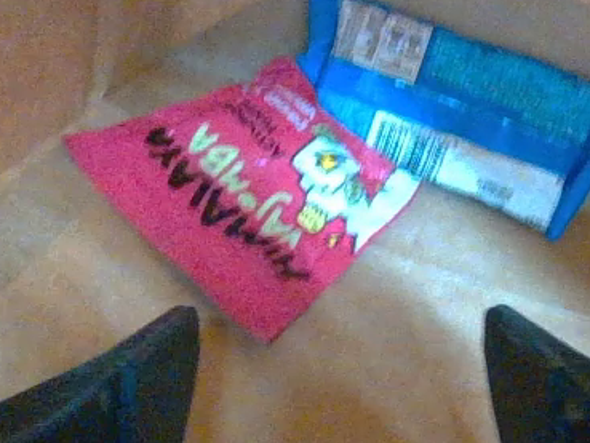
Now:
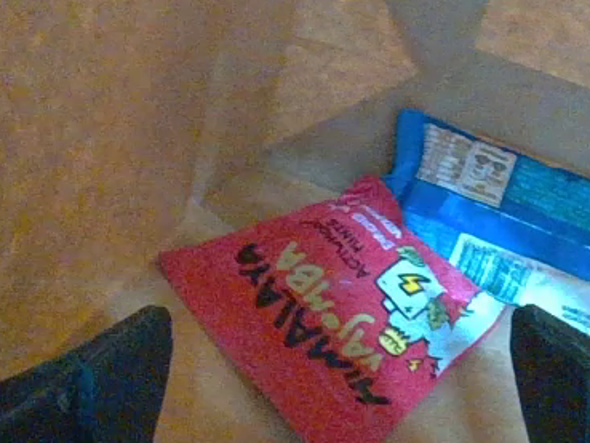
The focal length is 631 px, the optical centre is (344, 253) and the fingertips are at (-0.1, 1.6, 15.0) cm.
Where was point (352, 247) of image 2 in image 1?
[266, 127]
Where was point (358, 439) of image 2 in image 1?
[280, 311]
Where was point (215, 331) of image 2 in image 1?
[128, 214]
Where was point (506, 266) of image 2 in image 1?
[422, 143]
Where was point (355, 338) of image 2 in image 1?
[273, 216]
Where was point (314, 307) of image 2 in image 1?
[230, 188]
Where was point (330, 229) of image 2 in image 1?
[242, 110]
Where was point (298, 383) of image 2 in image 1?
[216, 261]
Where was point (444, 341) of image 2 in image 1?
[361, 217]
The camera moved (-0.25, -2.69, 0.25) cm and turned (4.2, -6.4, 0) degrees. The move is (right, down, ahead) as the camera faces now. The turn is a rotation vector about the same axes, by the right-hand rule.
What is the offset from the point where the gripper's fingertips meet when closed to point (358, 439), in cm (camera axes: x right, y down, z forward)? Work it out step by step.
Match in image 1: (280, 311)
Lens distortion: small
Without the rotation = (280, 311) rotated by (-4.2, 6.4, 0) degrees = (350, 358)
Shift in y = 358 - 439 = -81 px
Pixels from centre = 358 - 253 = 105 px
Depth = (focal length * move down - pixels from centre * move ahead) / shift = (631 * (-2.69) - 105 * 0.25) / (-81) = (-1697.39 - 26.25) / (-81) = -1723.64 / (-81) = 21.3 cm
Right of the camera = (x - centre x) * depth / focal length = (358 - 344) * 21.3 / 631 = 0.5 cm
Down from the camera = (y - centre y) * depth / focal length = (439 - 253) * 21.3 / 631 = 6.3 cm
From the fingertips = (right, down, depth) - fingertips = (0.5, 6.3, 21.3) - (-0.1, 1.6, 15.0) = (0.6, 4.7, 6.3) cm
Would the fingertips close on that exact spot? no
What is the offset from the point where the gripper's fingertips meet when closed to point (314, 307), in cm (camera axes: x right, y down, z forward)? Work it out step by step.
Match in image 1: (230, 188)
Lens distortion: small
Without the rotation = (230, 188) rotated by (-4.2, 6.4, 0) degrees = (302, 235)
Shift in y = 235 - 307 = -72 px
Pixels from centre = 235 - 253 = -18 px
Depth = (focal length * move down - pixels from centre * move ahead) / shift = (631 * (-2.69) - (-18) * 0.25) / (-72) = (-1697.39 - (-4.5)) / (-72) = -1692.89 / (-72) = 23.5 cm
Right of the camera = (x - centre x) * depth / focal length = (314 - 344) * 23.5 / 631 = -1.1 cm
Down from the camera = (y - centre y) * depth / focal length = (307 - 253) * 23.5 / 631 = 2.0 cm
From the fingertips = (right, down, depth) - fingertips = (-1.1, 2.0, 23.5) - (-0.1, 1.6, 15.0) = (-1.0, 0.4, 8.5) cm
Would the fingertips close on that exact spot? no
